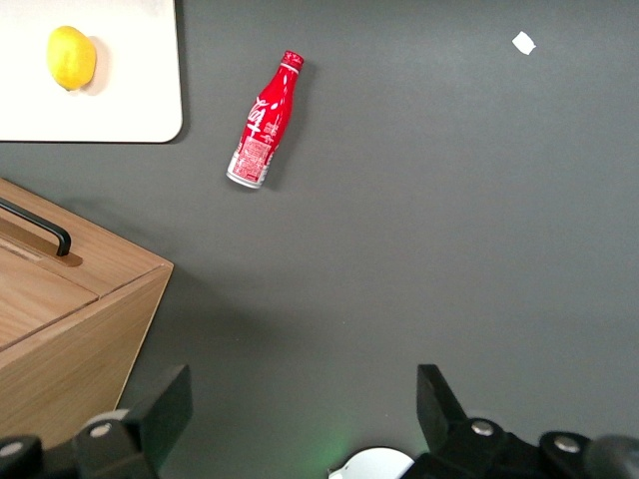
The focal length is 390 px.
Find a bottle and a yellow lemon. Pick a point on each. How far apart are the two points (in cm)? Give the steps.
Bottle: at (270, 115), depth ≈ 50.6 cm
Yellow lemon: at (70, 49), depth ≈ 51.0 cm
Difference in the image plane ≈ 28.4 cm
Depth difference = 51.0 - 50.6 = 0.4 cm
Total distance = sqrt(difference in the image plane^2 + depth difference^2) = sqrt(28.4^2 + 0.4^2) = 28.4 cm
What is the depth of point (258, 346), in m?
0.64
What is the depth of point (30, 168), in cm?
59.6
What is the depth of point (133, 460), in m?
0.08
